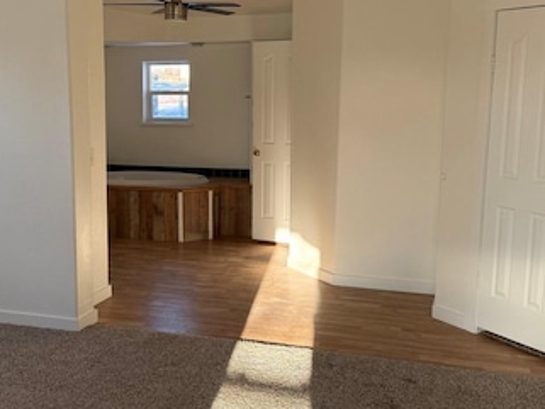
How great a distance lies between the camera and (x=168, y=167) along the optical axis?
848 cm

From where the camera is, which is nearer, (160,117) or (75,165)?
(75,165)

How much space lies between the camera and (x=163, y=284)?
5.16 metres

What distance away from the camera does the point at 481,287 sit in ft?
13.7

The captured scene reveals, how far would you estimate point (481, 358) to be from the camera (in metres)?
3.80

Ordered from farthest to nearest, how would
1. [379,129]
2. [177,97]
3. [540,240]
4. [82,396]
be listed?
[177,97] > [379,129] > [540,240] > [82,396]

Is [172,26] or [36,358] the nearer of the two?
[36,358]

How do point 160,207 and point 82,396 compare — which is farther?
point 160,207

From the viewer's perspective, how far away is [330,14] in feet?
16.9

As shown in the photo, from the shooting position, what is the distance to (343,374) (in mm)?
3493

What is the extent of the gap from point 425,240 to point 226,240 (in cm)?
250

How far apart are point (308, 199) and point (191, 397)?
277 cm

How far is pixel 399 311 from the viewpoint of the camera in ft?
15.3

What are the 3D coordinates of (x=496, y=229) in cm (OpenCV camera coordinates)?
(130, 15, 405)

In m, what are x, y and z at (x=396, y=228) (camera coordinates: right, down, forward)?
(0.93, 0.18, 5.14)

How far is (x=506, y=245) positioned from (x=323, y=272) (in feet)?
5.74

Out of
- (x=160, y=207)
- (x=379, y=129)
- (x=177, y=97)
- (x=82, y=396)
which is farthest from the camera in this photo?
(x=177, y=97)

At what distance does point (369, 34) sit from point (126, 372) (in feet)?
9.90

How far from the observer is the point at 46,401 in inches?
120

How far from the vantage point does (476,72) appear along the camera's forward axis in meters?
4.09

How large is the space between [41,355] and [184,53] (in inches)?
211

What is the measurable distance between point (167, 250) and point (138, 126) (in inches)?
106

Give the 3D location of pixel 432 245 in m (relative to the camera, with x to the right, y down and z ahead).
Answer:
(1.18, 0.30, 5.09)
